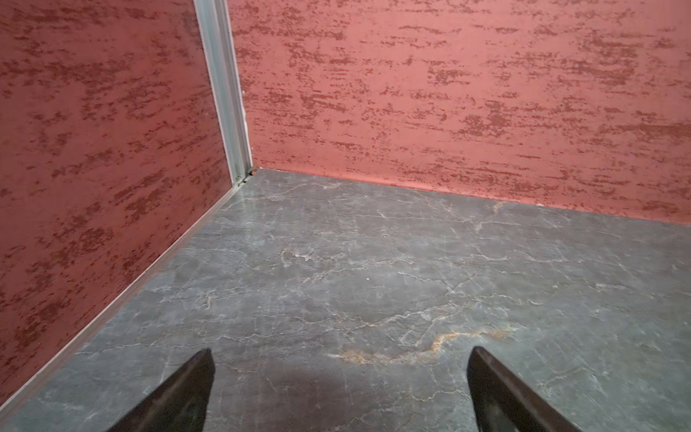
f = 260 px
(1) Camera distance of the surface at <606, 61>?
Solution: Around 13.5 inches.
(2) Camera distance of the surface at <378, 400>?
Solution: Around 7.8 inches.
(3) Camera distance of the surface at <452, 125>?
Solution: Around 16.6 inches.
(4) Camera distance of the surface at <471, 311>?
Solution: Around 10.5 inches.
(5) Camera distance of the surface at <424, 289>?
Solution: Around 11.2 inches.
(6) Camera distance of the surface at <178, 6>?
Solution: Around 13.5 inches.
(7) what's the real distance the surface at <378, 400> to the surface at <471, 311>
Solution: 5.1 inches or so.
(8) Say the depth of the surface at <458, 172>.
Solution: Approximately 18.2 inches.
